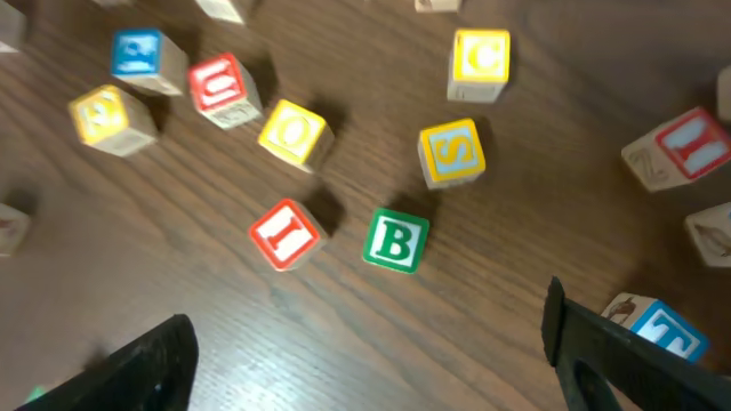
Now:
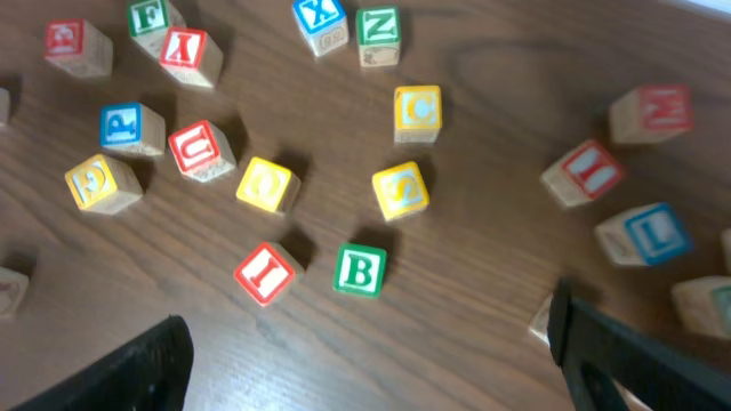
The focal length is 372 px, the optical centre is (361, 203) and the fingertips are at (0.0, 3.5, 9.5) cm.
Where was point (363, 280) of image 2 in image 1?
[398, 252]
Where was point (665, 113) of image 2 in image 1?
out of view
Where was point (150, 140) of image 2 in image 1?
[168, 75]
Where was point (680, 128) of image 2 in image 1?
out of view
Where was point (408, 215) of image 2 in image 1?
[455, 184]
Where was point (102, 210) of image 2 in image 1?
[110, 149]
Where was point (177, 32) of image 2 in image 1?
out of view
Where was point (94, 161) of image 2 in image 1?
[103, 92]
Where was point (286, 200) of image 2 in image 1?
[315, 154]
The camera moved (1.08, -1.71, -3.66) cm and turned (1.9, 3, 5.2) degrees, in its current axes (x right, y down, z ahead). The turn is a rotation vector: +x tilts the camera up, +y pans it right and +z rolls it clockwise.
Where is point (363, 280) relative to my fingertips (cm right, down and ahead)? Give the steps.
In image 1: (398, 252)
Lens distortion: small
With the camera's turn undone = (398, 252) rotated by (-1.9, -3, -5.2) degrees = (383, 262)
Parallax in x = 383 - 363 = 20 px
Pixels from centre = 383 - 361 = 22 px
Depth = (focal length × move right - pixels from centre × move ahead) / parallax = (372 × 1.08 - 22 × (-3.66)) / 20 = (401.76 - (-80.52)) / 20 = 482.28 / 20 = 24.1 cm
Right of the camera = (x - centre x) × depth / focal length = (363 - 361) × 24.1 / 372 = 0.1 cm
Down from the camera = (y - centre y) × depth / focal length = (280 - 203) × 24.1 / 372 = 5.0 cm
From the fingertips = (right, down, depth) - fingertips = (0.1, 5.0, 24.1) - (0.0, 3.5, 9.5) = (0.1, 1.5, 14.6) cm
Between the fingers? no
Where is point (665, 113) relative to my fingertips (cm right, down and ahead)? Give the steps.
In image 1: out of view, so can't triangulate
Depth ≈ 23.6 cm
Right of the camera ≈ 19.5 cm
Down from the camera ≈ -5.8 cm
From the fingertips = (right, down, depth) - fingertips = (19.5, -5.8, 23.6) - (0.0, 3.5, 9.5) = (19.5, -9.3, 14.1) cm
Between the fingers? no
